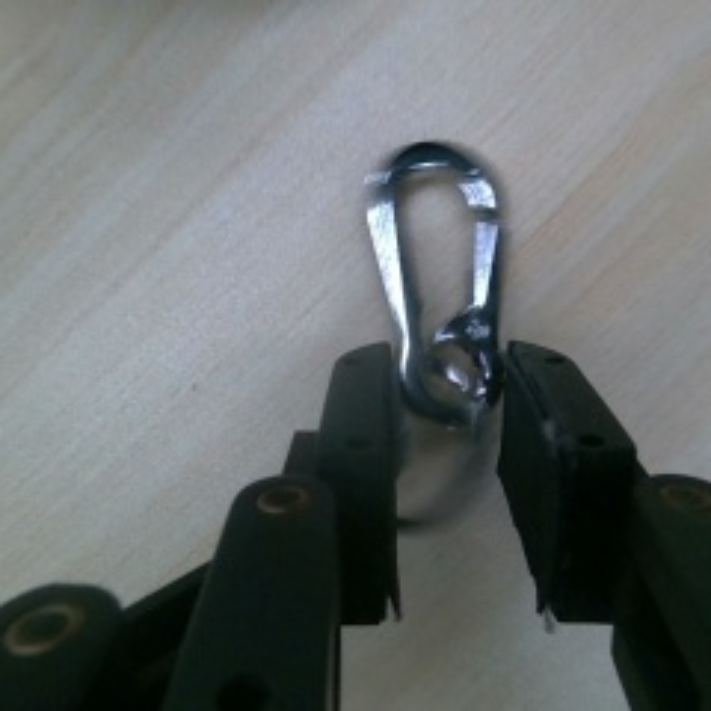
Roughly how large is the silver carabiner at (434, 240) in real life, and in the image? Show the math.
Actual size ≈ 5.0 cm
Opposite edges: (432, 143), (438, 418)
Size in the image = √((438 − 432)² + (418 − 143)²) = 275 px
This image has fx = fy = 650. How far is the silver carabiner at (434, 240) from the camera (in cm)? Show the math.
Depth = focal length × actual size ÷ size in the image = 650 × 5.0 ÷ 275 = 11.8 cm
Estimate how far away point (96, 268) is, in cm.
11.5
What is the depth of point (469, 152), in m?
0.116
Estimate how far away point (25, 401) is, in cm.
11.6
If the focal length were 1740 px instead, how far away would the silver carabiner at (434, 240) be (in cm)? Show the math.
Depth = focal length × actual size ÷ size in the image = 1740 × 5.0 ÷ 275 = 31.6 cm
